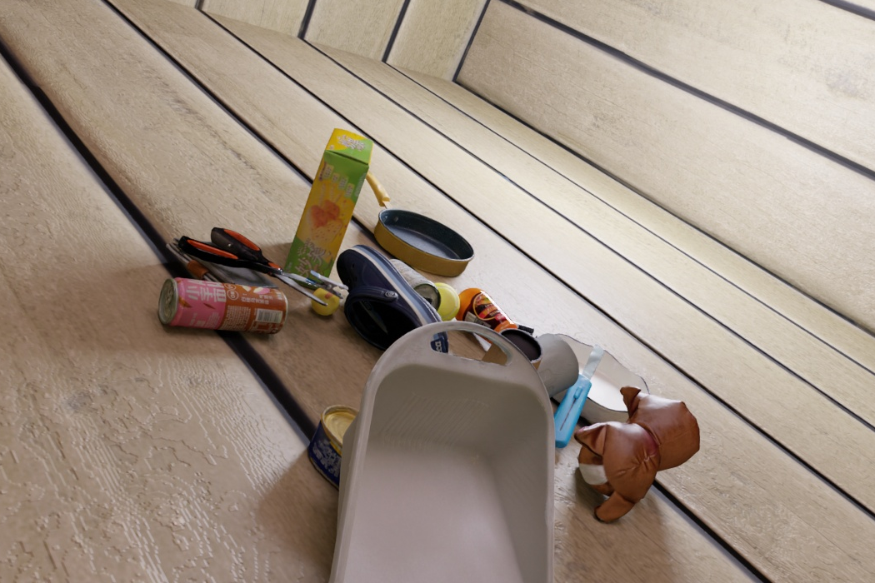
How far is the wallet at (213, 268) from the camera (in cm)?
103.4
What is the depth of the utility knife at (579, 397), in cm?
108.3
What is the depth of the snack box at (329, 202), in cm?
116.2
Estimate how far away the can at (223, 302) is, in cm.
93.5
